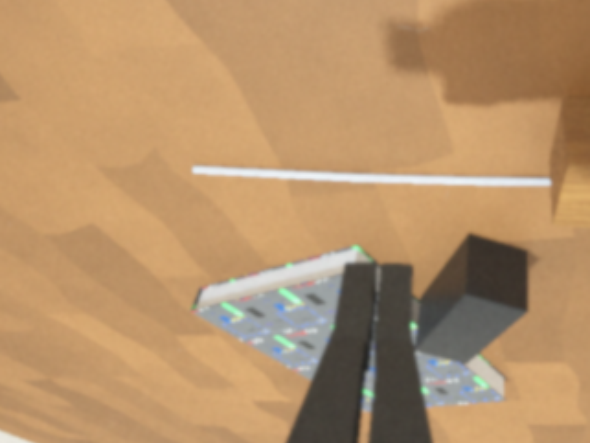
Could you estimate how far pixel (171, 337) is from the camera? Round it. Roughly 47 centimetres.
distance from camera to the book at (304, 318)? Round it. Roughly 34 centimetres.
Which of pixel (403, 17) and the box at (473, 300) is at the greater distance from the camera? The box at (473, 300).
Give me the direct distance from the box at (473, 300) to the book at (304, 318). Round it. Roughly 13 centimetres.
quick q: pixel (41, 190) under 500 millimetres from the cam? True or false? True.
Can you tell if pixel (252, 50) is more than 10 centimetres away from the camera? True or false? True.
